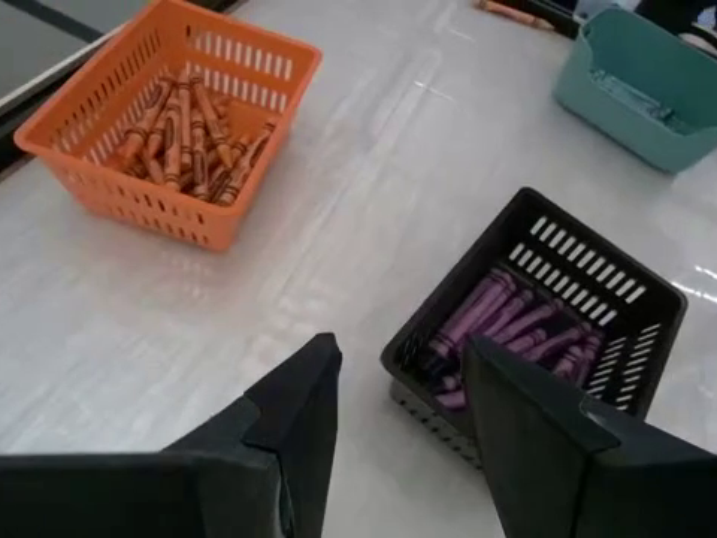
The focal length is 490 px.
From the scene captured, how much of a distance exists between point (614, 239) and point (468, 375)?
330 millimetres

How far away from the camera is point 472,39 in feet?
1.59

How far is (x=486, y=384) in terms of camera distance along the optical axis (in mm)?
89

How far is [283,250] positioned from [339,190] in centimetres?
6.6

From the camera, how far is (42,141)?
0.784 ft

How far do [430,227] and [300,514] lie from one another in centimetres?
28.3

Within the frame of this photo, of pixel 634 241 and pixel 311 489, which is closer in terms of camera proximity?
pixel 311 489

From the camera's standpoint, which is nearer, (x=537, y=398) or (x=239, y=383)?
(x=537, y=398)

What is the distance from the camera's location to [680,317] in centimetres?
26.8

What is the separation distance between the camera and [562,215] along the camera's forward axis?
293mm

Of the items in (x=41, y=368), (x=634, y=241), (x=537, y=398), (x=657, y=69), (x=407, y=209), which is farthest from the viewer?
(x=657, y=69)

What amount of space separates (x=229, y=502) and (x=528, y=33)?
0.58 meters

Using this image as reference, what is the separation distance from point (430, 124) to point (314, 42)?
0.430 feet

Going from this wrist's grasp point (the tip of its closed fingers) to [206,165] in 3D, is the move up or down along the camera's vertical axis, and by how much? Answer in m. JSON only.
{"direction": "up", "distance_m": 0.085}

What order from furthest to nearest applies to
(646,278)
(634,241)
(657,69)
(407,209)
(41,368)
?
(657,69) > (634,241) > (407,209) > (646,278) > (41,368)

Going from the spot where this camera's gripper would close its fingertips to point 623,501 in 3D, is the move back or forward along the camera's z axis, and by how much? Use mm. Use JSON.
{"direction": "back", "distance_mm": 58}

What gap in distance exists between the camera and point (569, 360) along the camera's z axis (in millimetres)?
281

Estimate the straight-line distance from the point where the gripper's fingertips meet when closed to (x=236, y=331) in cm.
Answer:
17.6

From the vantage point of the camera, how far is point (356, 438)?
0.25 meters

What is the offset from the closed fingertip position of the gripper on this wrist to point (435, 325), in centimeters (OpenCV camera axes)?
(3.3, 1.1, 16.0)

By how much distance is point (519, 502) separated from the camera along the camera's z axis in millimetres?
78

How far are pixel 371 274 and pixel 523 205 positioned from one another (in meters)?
0.10

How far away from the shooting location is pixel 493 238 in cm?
28.0

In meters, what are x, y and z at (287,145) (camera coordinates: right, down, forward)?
(-0.052, -0.090, 0.352)

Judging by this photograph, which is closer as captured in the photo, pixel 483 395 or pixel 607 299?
pixel 483 395

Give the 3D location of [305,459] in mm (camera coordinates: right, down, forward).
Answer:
(-8, 28, 71)

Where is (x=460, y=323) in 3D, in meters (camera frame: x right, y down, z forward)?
(0.059, 0.032, 0.281)
